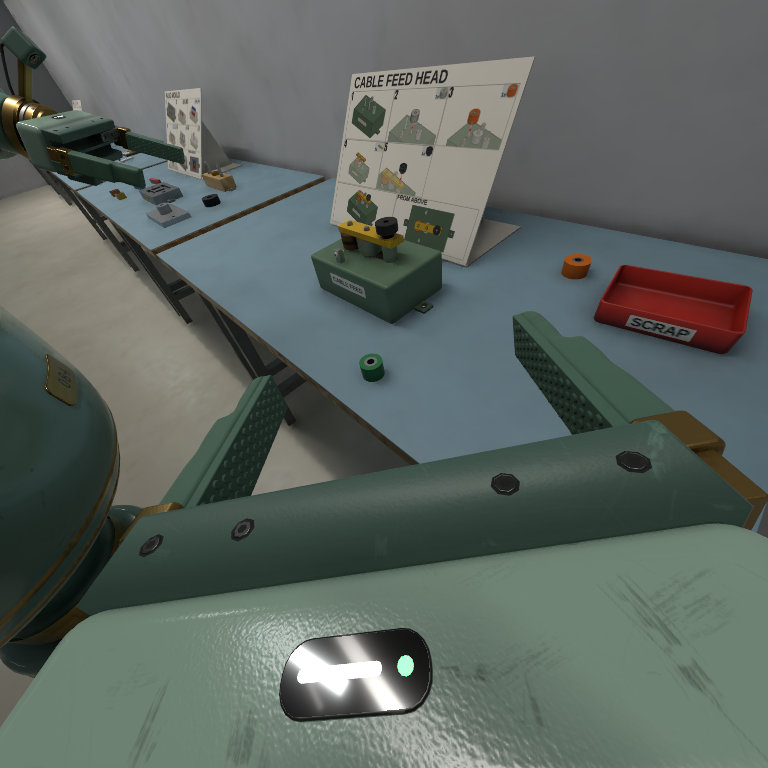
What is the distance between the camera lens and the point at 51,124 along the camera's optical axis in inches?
15.64

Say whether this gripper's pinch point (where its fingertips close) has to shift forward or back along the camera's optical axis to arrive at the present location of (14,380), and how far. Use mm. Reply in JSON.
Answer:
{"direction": "forward", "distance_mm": 72}

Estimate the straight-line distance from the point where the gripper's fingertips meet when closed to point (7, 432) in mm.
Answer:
243

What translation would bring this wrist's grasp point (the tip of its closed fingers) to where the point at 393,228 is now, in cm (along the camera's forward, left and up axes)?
(33.5, -1.1, 22.2)

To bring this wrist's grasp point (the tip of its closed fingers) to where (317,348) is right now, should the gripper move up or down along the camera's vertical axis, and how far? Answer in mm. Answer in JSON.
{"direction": "up", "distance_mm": 47}

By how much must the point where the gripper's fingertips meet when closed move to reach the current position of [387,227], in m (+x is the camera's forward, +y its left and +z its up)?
(0.331, -0.002, 0.221)

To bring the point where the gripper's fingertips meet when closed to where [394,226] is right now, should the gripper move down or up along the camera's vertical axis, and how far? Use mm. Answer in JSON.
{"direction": "up", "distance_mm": 224}

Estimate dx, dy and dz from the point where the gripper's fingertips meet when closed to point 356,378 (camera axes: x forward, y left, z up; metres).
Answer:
(0.311, 0.042, -0.001)

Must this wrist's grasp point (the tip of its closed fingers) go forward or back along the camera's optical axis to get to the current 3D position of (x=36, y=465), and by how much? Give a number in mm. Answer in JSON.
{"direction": "forward", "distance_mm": 57}

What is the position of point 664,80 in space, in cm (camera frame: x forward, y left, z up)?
(49.4, -42.1, 45.6)

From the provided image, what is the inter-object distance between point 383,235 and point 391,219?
0.092ft

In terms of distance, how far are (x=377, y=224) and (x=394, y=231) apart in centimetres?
2.7

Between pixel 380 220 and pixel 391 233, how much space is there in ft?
0.097

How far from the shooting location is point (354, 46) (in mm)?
815

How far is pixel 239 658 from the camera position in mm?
45

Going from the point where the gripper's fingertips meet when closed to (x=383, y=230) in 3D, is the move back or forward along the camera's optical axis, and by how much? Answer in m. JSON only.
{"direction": "forward", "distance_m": 0.334}

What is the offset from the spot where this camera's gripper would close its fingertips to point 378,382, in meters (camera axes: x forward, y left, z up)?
(0.300, 0.011, -0.007)

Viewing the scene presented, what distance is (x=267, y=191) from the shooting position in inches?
44.56

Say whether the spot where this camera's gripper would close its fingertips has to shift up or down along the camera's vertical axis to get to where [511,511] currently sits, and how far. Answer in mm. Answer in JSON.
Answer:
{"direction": "down", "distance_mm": 29}

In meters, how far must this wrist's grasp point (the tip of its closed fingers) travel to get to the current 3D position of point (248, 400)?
0.064
